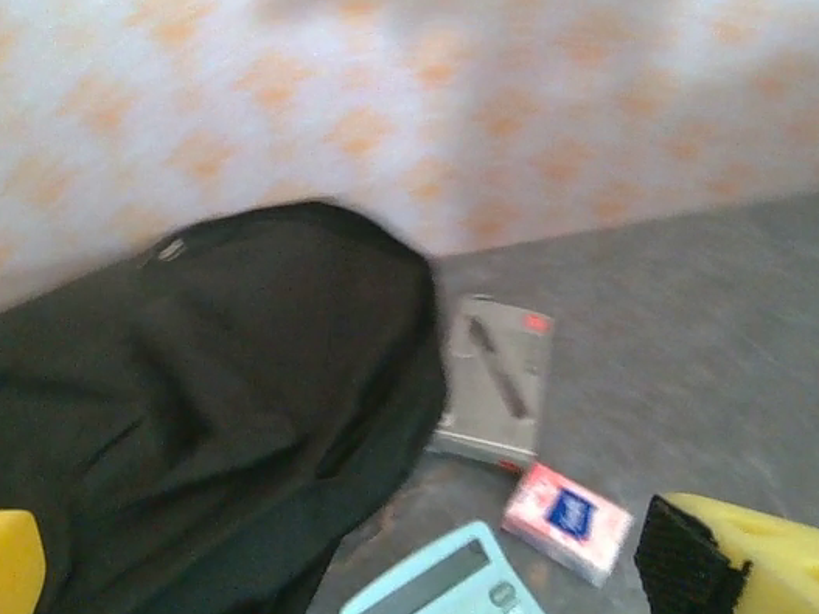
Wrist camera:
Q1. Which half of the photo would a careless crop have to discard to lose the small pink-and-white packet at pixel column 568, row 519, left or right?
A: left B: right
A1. B: right

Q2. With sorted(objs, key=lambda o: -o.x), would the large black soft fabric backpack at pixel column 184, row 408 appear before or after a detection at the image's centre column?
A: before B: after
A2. B: after

